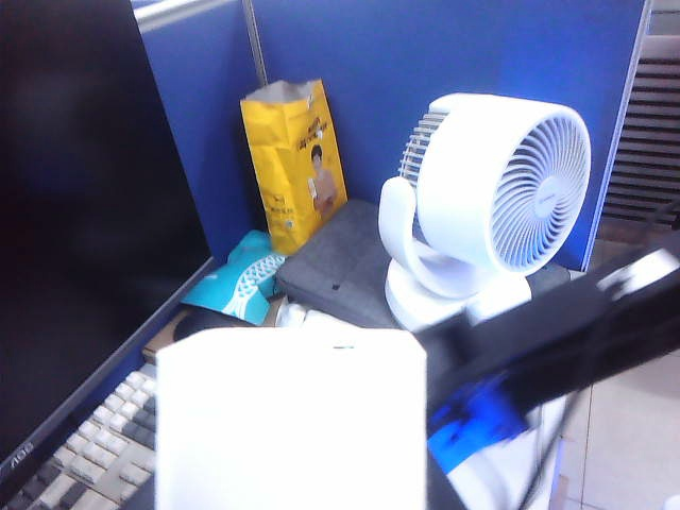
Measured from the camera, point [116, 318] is 530 millimeters away.
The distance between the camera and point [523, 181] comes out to 502 millimeters.
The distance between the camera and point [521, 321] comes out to 283 millimeters.
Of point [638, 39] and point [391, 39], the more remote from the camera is point [391, 39].
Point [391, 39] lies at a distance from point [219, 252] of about 464 millimeters.
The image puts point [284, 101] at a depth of 778 millimeters.
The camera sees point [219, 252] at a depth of 877 millimeters.
